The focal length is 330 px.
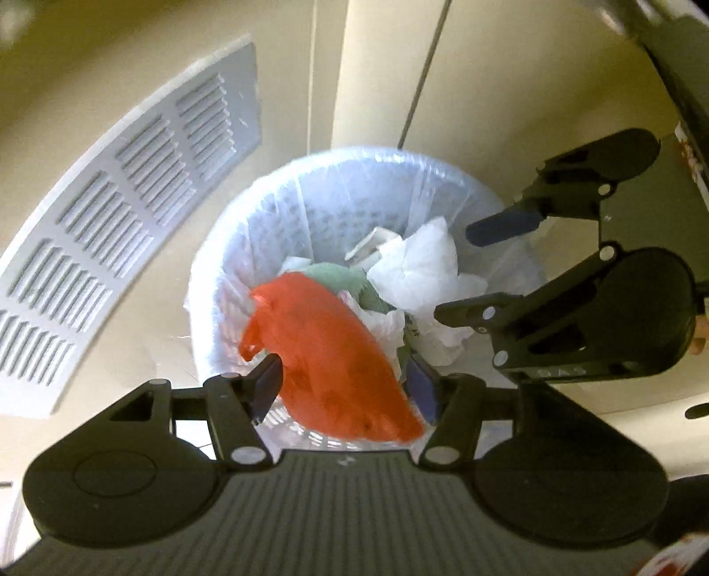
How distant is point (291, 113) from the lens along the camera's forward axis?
234mm

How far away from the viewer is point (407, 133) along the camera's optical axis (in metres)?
0.265

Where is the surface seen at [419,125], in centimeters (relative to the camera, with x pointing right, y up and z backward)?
(6.1, 12.8, -25.1)

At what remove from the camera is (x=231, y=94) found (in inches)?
6.36

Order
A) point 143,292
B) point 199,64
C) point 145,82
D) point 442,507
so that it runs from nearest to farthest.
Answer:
point 442,507, point 145,82, point 199,64, point 143,292

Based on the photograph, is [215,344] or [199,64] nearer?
[199,64]

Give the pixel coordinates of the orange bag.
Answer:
(328, 359)

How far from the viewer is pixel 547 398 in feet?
0.251

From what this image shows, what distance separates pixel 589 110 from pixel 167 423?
0.267m

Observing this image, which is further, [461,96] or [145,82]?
[461,96]

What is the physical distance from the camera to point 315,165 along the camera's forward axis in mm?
249

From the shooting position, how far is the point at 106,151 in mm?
108

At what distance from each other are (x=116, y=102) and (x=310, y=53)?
15.4 centimetres

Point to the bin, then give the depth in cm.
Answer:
(284,213), 25.5 cm

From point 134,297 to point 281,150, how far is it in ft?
0.531

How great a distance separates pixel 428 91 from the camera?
0.716ft

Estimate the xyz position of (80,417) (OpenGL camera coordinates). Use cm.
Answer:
(-18.6, -9.6, -16.1)

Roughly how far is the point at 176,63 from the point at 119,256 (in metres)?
0.104

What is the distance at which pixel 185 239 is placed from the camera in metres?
0.203
